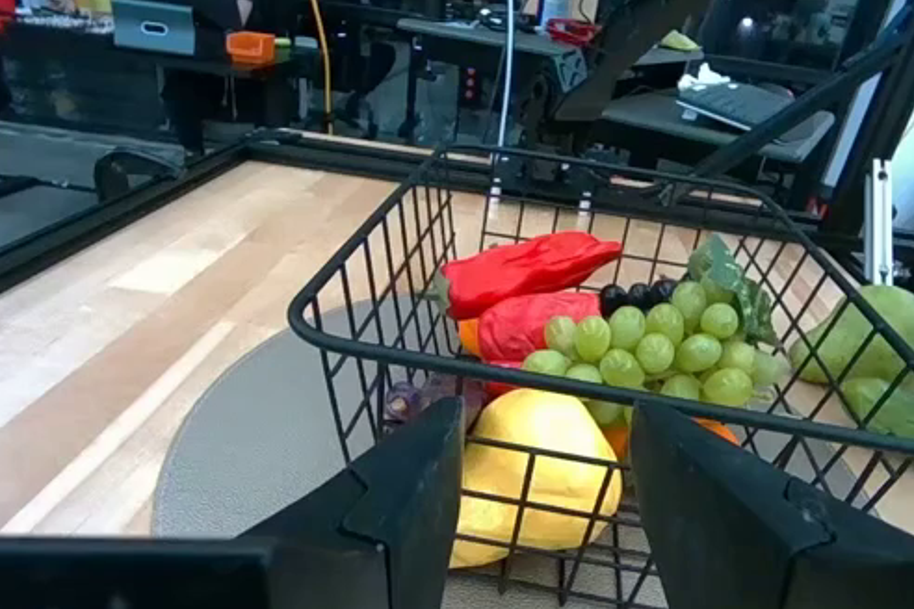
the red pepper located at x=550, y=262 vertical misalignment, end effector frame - down by 3.7cm
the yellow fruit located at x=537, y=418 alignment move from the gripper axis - right by 0.7cm, down by 7.4cm
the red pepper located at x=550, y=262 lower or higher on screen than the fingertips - higher
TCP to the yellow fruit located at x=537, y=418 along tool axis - 13.5cm
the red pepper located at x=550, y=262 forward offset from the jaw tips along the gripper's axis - 26.6cm
